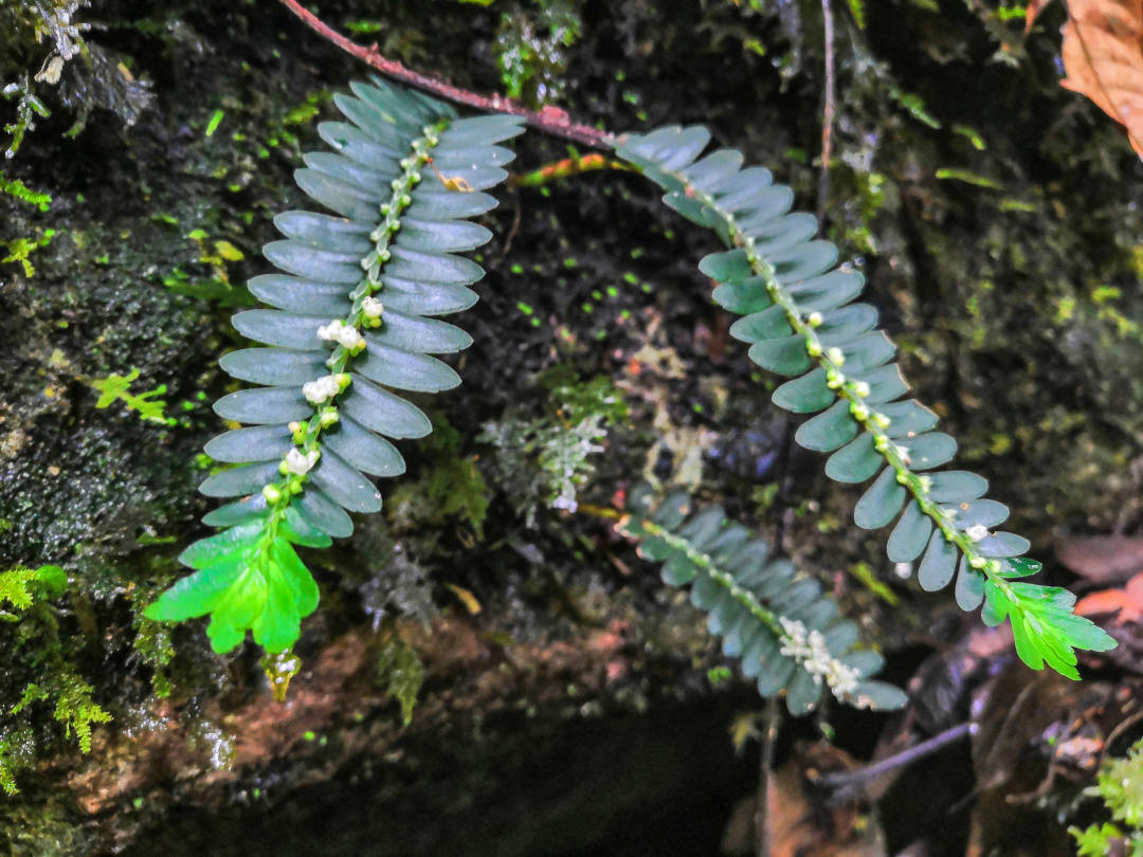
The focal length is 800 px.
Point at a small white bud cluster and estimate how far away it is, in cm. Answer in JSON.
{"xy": [816, 657], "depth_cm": 18.3}
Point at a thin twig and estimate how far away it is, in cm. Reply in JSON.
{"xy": [895, 759], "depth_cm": 21.6}
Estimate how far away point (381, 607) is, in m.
0.17
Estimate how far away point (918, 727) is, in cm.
21.6
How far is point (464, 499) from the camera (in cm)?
18.0
